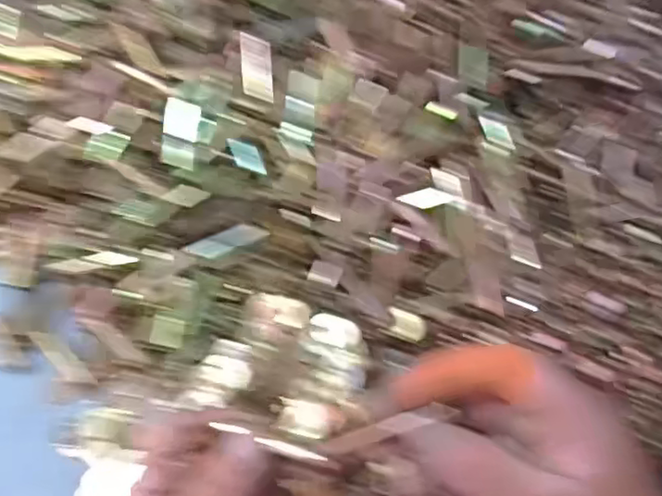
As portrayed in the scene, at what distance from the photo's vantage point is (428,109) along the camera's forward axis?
41.1 centimetres

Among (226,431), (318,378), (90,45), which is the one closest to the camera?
(226,431)

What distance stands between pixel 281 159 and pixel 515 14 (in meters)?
0.184

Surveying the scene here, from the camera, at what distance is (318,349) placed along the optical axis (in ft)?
1.177

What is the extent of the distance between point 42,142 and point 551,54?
0.328m

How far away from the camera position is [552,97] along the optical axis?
1.381 ft

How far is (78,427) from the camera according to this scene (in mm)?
339

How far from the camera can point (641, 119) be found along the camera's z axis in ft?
1.449

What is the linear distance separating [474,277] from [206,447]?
187 mm

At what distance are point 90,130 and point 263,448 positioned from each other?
0.236 m

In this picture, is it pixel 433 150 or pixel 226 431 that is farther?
pixel 433 150

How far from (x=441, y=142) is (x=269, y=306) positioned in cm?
14.8

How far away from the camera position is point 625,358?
361 millimetres

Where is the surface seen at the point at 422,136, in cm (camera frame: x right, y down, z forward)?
(5.6, -7.1, 40.5)

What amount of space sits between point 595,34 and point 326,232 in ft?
0.814

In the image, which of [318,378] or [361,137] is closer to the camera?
[318,378]

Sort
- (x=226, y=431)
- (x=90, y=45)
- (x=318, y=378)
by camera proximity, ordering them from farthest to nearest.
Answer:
(x=90, y=45), (x=318, y=378), (x=226, y=431)

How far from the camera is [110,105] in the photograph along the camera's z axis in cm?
39.8

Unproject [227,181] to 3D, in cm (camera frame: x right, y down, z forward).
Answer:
(-6.7, -4.3, 40.2)

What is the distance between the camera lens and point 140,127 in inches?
15.70

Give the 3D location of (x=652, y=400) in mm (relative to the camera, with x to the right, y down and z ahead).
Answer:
(171, 81, 360)

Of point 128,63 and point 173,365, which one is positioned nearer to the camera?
point 173,365

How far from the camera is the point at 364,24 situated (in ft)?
1.382
